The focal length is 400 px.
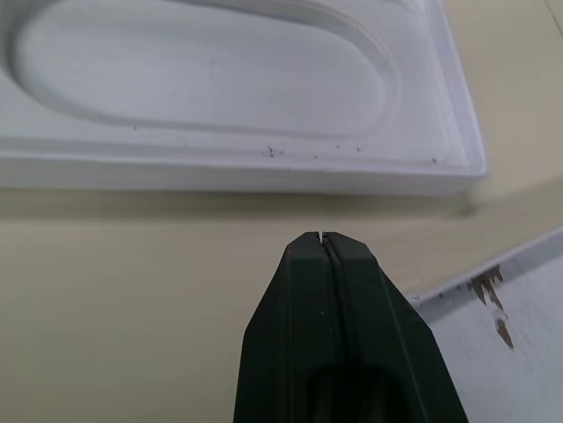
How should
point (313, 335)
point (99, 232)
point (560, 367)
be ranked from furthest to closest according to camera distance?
point (560, 367) → point (99, 232) → point (313, 335)

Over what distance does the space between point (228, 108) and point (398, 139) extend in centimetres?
6.5

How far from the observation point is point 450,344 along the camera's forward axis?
0.131 meters

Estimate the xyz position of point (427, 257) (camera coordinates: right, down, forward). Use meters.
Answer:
(0.052, 0.017, 0.141)

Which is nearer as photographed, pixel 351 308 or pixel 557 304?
pixel 351 308

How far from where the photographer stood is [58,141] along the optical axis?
0.345 feet

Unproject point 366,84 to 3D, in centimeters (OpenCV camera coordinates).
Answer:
(3.5, -5.1, 16.1)

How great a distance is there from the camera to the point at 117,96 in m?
0.122

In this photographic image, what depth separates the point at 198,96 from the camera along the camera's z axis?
0.430 ft

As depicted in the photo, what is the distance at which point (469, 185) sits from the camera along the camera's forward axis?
0.496 feet

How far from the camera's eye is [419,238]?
14.3 centimetres

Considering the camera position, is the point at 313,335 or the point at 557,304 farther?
the point at 557,304

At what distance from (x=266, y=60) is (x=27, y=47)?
0.076m

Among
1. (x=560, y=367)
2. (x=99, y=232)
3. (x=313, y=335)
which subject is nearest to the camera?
(x=313, y=335)

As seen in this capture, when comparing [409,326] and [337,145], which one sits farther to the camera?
[337,145]

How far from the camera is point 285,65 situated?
0.150 metres

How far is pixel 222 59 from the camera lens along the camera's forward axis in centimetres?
14.1

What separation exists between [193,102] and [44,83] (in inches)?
1.69

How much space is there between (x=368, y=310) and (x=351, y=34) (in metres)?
0.137

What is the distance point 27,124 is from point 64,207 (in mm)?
24

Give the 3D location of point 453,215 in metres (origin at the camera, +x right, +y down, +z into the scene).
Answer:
(0.067, 0.002, 0.153)

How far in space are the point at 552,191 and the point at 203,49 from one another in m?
0.162

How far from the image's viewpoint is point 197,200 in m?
0.118
